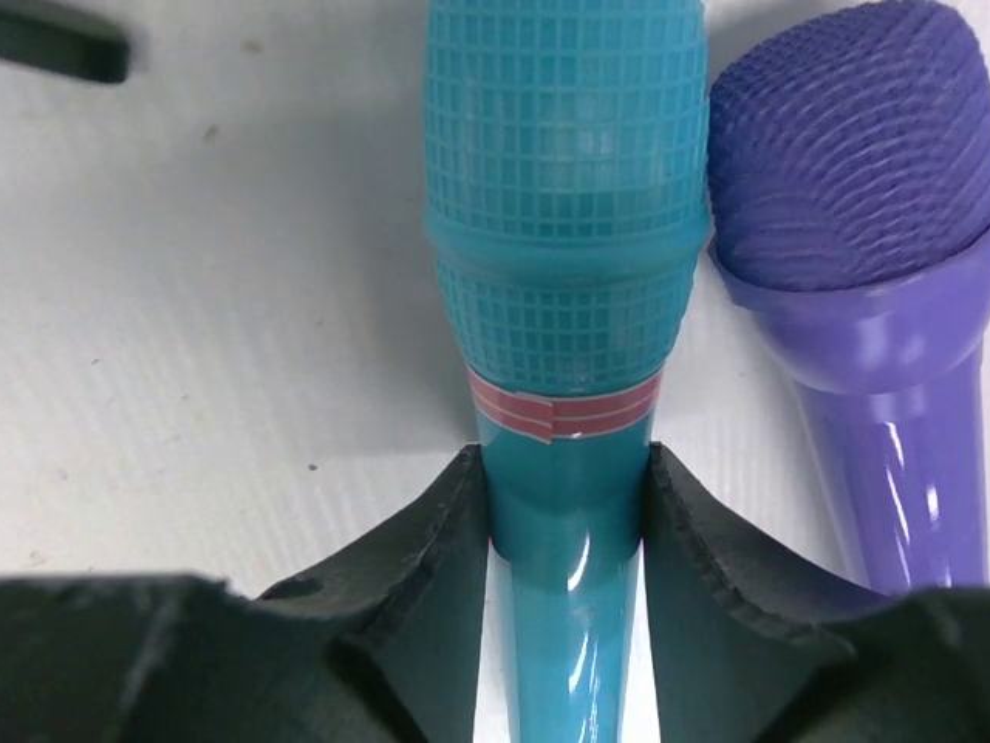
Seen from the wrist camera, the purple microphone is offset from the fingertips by 4.6 centimetres right.
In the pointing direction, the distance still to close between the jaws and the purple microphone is 0.6 centimetres.
